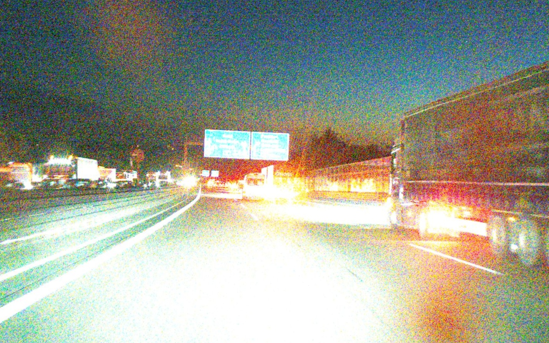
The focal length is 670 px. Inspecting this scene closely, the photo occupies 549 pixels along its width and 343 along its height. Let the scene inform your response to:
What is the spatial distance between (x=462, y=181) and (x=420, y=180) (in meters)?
3.57

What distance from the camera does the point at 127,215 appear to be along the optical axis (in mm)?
27713

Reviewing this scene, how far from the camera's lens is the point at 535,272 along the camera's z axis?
1234 cm

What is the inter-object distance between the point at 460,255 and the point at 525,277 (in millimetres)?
3615

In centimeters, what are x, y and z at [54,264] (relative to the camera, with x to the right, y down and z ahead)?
(-414, 166, 1259)

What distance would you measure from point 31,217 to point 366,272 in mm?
6627

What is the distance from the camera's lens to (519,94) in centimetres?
1409

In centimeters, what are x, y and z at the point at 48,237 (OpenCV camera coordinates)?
(-532, 147, 1579)

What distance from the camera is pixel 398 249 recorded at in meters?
16.7

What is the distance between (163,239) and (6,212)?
7030 mm

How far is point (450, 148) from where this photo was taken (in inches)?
721

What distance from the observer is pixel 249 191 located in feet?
210

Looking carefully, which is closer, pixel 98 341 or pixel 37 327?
pixel 98 341

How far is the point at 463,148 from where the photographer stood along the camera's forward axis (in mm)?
17458

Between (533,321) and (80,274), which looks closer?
(533,321)

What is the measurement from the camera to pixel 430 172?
787 inches

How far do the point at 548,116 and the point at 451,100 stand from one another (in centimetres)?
569

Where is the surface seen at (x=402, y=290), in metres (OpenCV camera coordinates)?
(1.90, 1.69, 9.96)

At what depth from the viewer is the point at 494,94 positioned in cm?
1551

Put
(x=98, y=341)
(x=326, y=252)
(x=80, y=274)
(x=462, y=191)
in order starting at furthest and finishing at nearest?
(x=462, y=191) > (x=326, y=252) > (x=80, y=274) > (x=98, y=341)

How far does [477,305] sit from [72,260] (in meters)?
8.07

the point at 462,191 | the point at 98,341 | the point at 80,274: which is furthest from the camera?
the point at 462,191

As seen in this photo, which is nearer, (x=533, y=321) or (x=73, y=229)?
(x=533, y=321)
